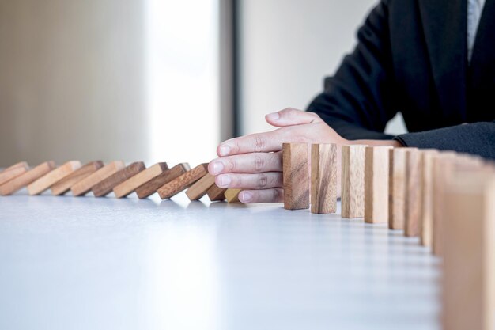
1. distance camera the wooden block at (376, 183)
90.7 centimeters.
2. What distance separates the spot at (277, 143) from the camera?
113.3 centimeters.
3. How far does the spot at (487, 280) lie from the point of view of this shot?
56.4 centimeters.
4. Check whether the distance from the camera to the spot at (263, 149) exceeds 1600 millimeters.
No.
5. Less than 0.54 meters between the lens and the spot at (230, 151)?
No.
